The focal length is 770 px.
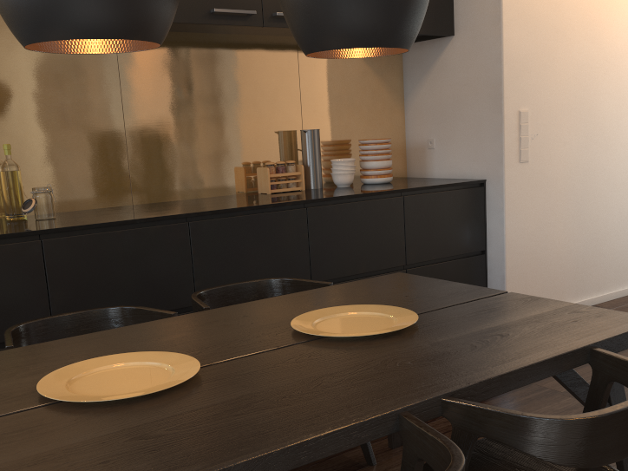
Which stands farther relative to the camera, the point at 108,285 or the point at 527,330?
the point at 108,285

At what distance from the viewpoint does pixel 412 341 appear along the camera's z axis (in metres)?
1.93

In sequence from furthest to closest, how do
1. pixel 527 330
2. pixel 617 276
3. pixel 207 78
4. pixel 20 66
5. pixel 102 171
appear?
1. pixel 617 276
2. pixel 207 78
3. pixel 102 171
4. pixel 20 66
5. pixel 527 330

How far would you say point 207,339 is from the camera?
81.7 inches

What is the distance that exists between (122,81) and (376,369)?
8.92 ft

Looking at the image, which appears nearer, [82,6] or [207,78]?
[82,6]

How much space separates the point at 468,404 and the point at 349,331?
611 millimetres

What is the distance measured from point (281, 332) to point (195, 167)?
2274 mm

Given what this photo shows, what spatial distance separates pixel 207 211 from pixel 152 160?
745mm

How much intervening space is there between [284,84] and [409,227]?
44.0 inches

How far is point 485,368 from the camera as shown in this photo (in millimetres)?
1674

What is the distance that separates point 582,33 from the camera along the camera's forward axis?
4652 mm

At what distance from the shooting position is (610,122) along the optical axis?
4.89 metres

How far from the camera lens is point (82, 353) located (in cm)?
202

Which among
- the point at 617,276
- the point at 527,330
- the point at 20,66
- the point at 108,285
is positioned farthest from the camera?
the point at 617,276

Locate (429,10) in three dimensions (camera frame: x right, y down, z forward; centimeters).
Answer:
(67, -129, 444)

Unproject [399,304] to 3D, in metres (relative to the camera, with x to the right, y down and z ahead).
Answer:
(0.26, 0.21, 2.34)

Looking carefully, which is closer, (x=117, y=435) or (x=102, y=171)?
(x=117, y=435)

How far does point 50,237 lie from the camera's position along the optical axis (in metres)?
3.14

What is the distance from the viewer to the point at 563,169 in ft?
15.3

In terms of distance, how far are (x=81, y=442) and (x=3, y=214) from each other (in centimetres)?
254

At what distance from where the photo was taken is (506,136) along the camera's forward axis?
435 centimetres

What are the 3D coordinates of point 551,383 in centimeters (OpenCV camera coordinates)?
(111, 69, 350)
